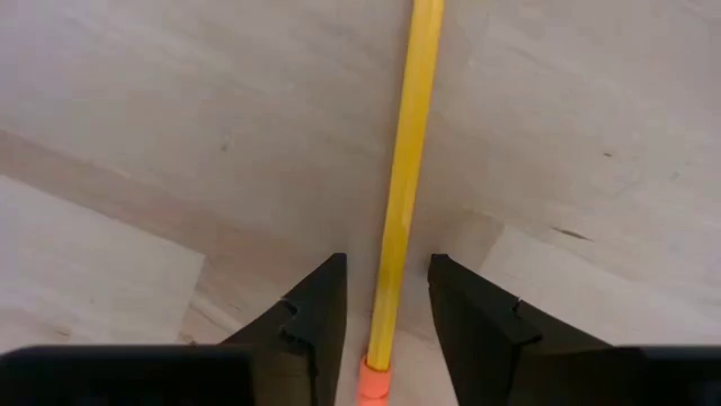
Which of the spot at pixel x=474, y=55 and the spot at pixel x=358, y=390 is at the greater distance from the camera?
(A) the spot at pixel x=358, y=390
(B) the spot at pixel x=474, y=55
A
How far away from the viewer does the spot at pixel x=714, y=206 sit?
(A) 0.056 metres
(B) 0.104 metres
B
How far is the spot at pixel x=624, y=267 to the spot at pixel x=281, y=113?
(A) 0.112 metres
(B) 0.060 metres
A
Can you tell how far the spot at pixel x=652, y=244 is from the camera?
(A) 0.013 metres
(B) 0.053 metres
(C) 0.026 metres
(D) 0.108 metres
D
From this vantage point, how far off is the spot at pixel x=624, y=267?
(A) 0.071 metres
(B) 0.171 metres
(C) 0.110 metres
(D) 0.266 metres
C
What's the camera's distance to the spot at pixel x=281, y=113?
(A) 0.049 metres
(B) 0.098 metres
B
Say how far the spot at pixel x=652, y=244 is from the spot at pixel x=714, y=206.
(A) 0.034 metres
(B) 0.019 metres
B
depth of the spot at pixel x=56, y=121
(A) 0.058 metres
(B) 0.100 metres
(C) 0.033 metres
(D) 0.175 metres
B
